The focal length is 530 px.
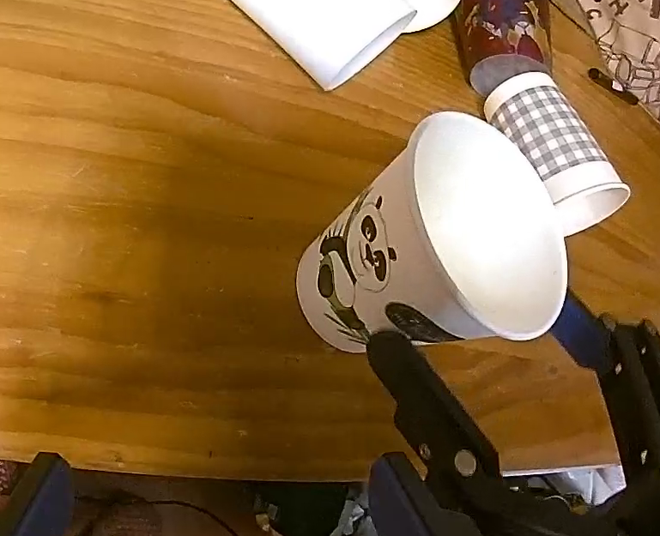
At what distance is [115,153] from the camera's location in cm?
18.3

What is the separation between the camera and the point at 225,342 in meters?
0.184

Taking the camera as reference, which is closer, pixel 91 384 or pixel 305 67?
pixel 91 384

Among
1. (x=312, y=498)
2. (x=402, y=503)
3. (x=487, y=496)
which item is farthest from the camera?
(x=312, y=498)

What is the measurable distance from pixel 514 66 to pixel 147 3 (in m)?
0.203

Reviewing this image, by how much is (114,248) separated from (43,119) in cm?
5.9

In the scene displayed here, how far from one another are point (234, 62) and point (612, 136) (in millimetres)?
396

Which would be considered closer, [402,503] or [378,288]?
[402,503]

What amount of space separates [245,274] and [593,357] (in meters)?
0.136

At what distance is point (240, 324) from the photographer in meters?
0.190

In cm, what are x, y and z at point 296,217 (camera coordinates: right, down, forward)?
(-1.3, -2.1, 21.7)

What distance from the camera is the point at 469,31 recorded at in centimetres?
30.6

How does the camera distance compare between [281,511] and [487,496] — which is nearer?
[487,496]

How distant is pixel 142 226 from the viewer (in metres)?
0.181

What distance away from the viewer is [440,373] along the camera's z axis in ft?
0.772

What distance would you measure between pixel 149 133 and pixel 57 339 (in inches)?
3.48

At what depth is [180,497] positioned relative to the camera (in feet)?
2.646

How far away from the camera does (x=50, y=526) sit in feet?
0.275

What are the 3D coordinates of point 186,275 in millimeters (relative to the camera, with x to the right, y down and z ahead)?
(-51, 2, 184)

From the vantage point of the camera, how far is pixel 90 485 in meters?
0.723

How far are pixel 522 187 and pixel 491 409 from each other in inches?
4.90

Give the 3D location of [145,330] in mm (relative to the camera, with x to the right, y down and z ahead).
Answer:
(-62, 21, 170)

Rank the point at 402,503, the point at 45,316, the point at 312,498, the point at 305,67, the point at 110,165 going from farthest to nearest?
1. the point at 312,498
2. the point at 305,67
3. the point at 110,165
4. the point at 45,316
5. the point at 402,503
